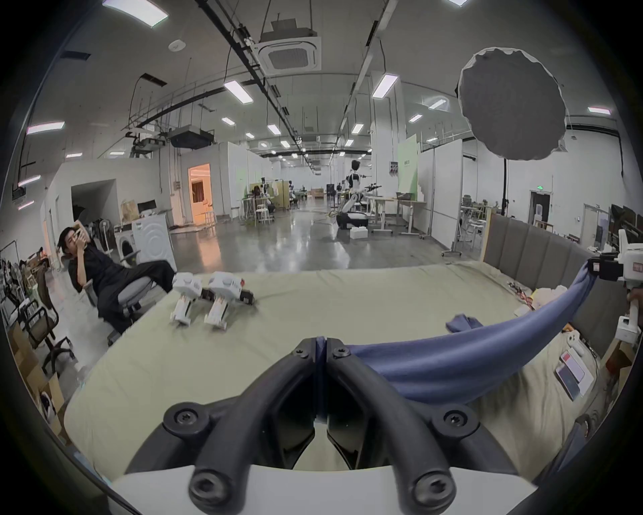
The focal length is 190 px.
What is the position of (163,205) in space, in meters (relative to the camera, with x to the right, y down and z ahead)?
(-5.823, -1.915, 5.200)

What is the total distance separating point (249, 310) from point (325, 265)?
174.4 cm

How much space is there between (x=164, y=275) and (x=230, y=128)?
715.3 centimetres

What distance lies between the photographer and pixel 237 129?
19.096 ft

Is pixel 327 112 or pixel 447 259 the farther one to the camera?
pixel 327 112

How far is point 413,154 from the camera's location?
127.81 inches

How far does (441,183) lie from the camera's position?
8.866 feet

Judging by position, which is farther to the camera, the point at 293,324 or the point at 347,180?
the point at 347,180

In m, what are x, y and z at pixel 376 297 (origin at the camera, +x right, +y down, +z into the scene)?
(0.232, 0.168, 0.781)

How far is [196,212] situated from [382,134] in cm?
710.7

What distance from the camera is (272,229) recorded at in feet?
15.081

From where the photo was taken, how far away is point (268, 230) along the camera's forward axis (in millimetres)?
4532

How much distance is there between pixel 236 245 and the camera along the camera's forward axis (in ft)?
11.466

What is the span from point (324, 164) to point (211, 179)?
4.257 m

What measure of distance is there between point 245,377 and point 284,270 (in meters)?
1.939

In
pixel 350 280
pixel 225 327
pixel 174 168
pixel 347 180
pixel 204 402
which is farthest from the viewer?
pixel 174 168

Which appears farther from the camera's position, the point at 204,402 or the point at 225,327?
the point at 225,327

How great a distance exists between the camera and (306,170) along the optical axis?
6.705 metres

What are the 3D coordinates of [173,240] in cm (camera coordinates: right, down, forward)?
(-416.2, -49.7, 427.9)

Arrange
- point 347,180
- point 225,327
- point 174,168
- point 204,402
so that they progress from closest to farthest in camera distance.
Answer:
point 204,402
point 225,327
point 347,180
point 174,168

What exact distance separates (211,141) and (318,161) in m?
4.176

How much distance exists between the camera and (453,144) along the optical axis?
2.098 m

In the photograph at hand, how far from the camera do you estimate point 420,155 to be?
131.12 inches
